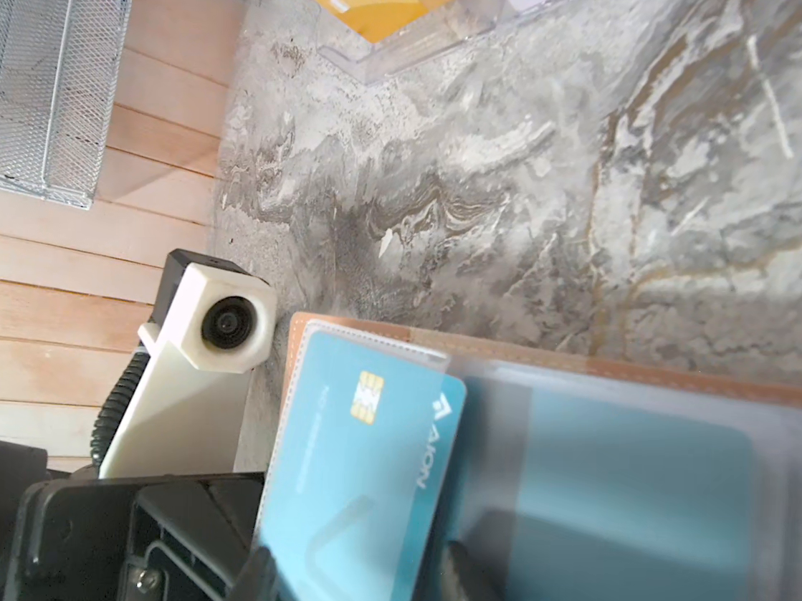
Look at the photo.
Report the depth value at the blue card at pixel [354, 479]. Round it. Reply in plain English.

The blue card at pixel [354, 479] lies at roughly 4 inches from the camera.

